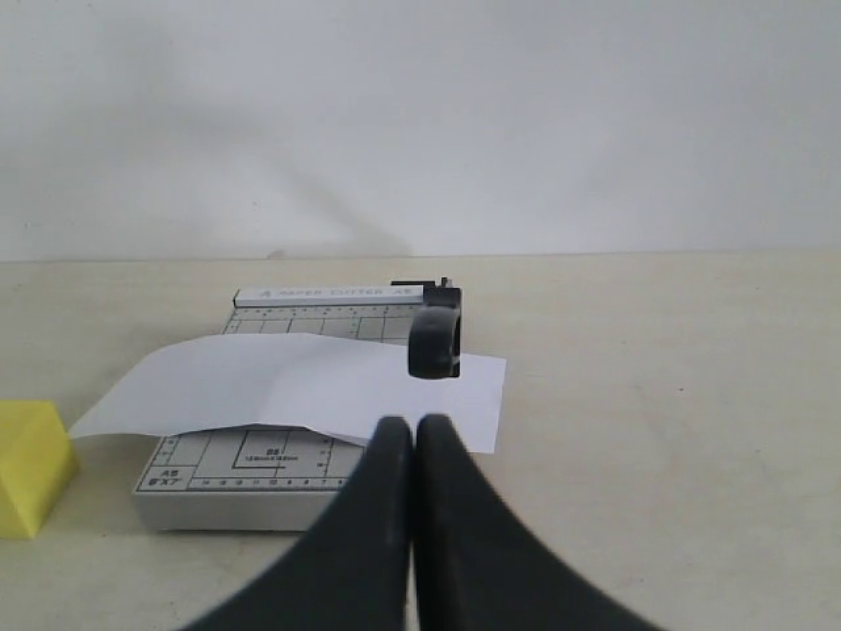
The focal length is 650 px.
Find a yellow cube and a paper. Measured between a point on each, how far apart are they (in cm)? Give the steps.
Yellow cube: pixel (36, 450), depth ≈ 42.1 cm
Paper: pixel (331, 387), depth ≈ 46.5 cm
Gap across the image ≈ 18.6 cm
Depth gap = 46.5 - 42.1 = 4.4 cm
Total distance = sqrt(gap across the image^2 + depth gap^2) = sqrt(18.6^2 + 4.4^2) = 19.1 cm
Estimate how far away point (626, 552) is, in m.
0.38
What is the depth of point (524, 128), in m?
0.63
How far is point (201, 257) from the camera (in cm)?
73.8
